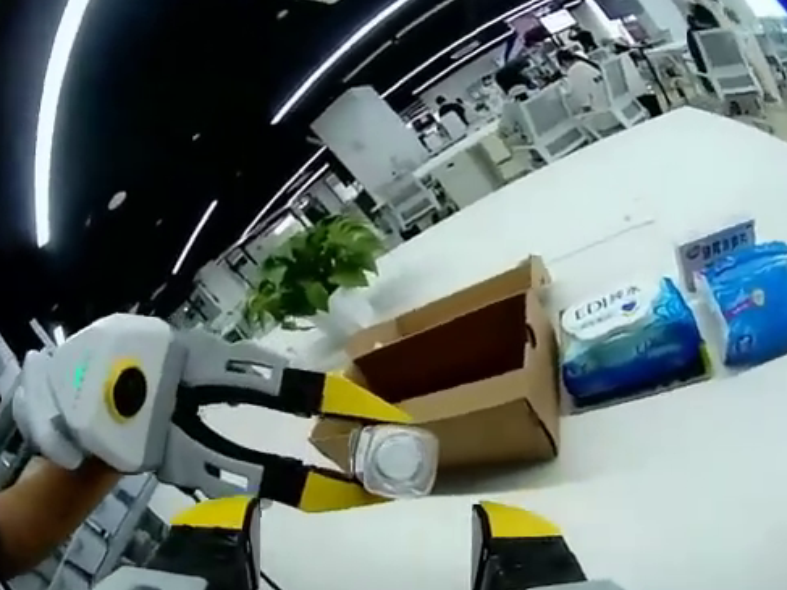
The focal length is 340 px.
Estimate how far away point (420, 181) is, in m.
3.10
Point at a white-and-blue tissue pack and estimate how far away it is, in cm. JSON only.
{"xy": [627, 341], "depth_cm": 23.4}
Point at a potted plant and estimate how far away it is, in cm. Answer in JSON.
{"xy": [311, 278], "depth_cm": 75.1}
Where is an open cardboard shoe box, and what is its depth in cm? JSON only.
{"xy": [456, 369], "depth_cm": 44.3}
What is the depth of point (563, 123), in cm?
186.4
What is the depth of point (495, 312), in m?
0.37
